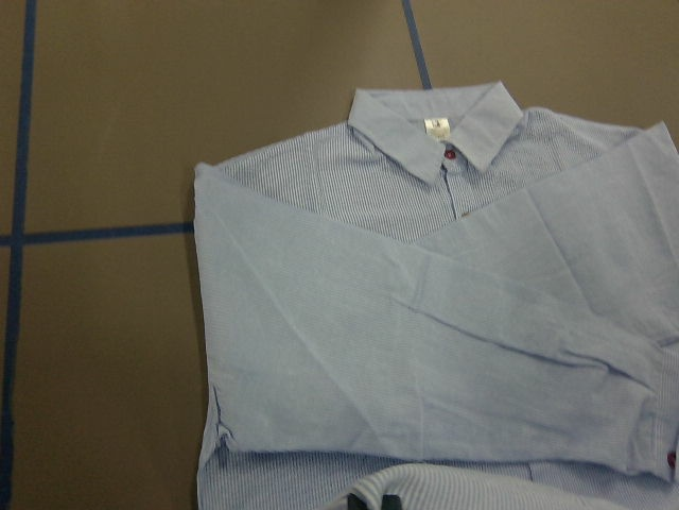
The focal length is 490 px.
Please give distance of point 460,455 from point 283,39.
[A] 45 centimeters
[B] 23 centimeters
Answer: [A] 45 centimeters
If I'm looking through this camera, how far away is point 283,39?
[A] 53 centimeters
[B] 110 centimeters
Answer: [A] 53 centimeters
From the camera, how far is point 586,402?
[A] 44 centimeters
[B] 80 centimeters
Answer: [A] 44 centimeters
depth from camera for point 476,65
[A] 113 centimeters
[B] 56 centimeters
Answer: [B] 56 centimeters
